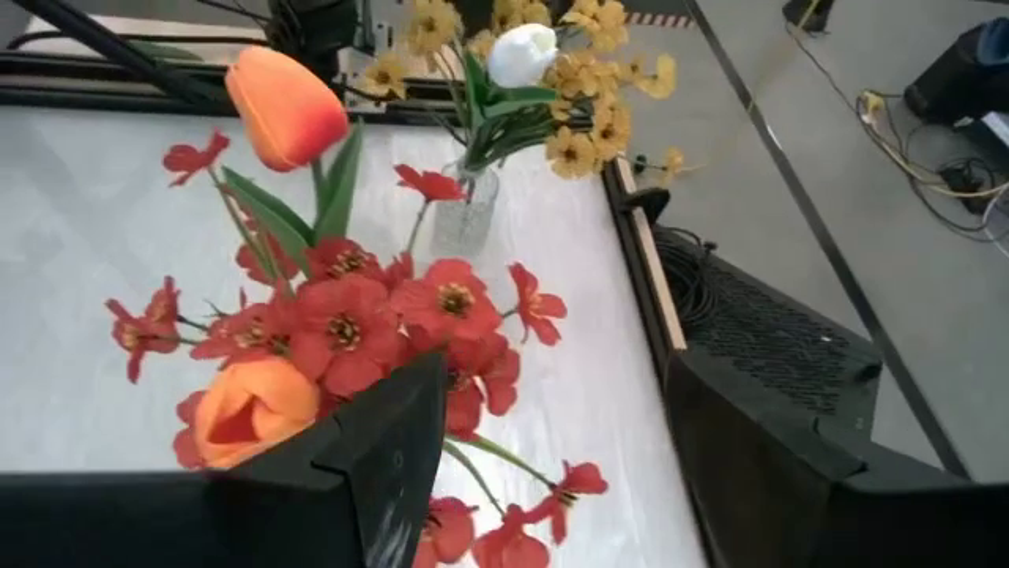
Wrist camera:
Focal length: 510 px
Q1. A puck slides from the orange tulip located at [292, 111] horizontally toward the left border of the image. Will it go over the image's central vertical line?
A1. No

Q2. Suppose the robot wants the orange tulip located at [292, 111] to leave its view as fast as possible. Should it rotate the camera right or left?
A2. Right

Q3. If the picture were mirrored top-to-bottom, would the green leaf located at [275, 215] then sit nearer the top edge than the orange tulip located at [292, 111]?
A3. Yes

